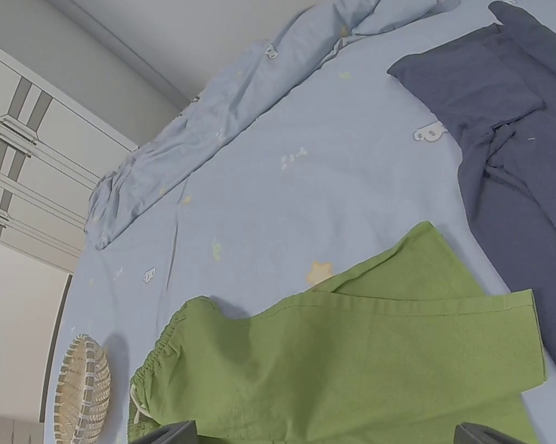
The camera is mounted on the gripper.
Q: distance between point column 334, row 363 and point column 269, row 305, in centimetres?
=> 12.8 cm
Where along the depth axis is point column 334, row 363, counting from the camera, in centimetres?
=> 23.2 cm
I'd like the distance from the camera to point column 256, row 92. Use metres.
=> 0.660 m
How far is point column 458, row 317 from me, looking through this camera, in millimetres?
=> 192 mm
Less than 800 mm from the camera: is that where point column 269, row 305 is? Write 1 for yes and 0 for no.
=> 1
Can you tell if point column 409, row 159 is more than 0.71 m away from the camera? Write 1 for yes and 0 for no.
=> 0
